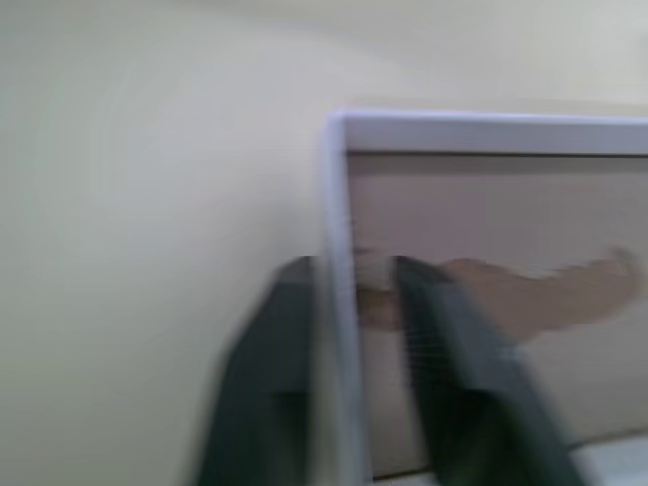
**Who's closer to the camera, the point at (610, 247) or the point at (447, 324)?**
point at (447, 324)

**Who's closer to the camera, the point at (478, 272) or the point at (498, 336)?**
point at (498, 336)

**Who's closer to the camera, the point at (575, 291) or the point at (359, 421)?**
point at (359, 421)

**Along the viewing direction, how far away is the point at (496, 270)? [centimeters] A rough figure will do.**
11

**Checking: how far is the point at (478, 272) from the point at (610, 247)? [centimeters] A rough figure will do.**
5

